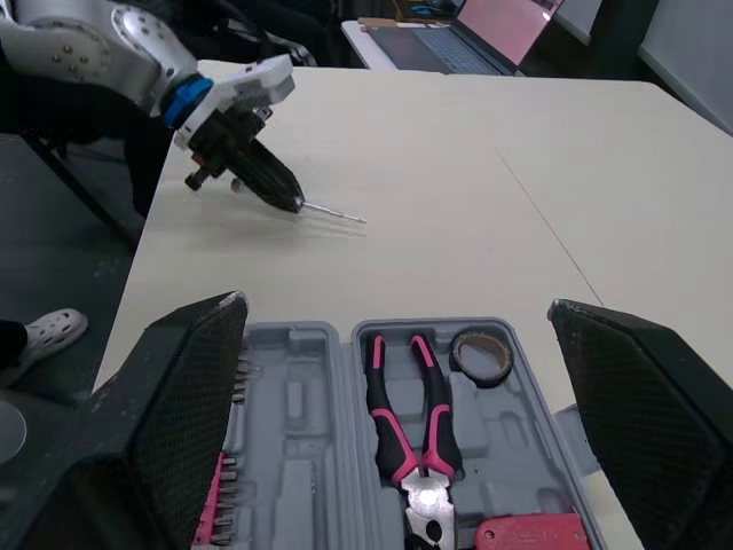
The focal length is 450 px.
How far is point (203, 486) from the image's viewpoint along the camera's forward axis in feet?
0.244

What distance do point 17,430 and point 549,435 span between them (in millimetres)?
385

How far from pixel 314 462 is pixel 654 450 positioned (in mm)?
209

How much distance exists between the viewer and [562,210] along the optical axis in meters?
0.469

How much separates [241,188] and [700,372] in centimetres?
41.6

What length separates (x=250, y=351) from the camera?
299mm

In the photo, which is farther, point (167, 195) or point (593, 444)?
point (167, 195)

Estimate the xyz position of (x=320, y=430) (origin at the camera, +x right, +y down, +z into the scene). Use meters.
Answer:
(-0.027, 0.089, 0.262)

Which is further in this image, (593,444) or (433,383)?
(433,383)

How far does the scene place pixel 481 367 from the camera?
302 mm

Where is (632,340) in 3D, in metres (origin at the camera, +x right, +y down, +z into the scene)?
(0.044, 0.010, 0.073)

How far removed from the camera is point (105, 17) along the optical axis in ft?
1.066

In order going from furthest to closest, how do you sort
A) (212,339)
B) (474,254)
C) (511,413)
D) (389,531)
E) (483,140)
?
(483,140) → (474,254) → (511,413) → (389,531) → (212,339)

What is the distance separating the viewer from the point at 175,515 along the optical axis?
0.211 feet

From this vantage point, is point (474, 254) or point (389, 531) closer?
point (389, 531)

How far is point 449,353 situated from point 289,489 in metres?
0.136

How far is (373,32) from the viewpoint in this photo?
3.496ft

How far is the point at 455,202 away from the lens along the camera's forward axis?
1.514 ft

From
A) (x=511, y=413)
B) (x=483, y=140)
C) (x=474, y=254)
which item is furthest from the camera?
(x=483, y=140)

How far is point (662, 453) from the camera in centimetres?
6.6

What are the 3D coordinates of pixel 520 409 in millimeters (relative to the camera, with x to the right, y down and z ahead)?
(99, 84, 284)

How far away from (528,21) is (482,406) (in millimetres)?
862

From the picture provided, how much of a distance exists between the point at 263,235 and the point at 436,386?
20.7 centimetres
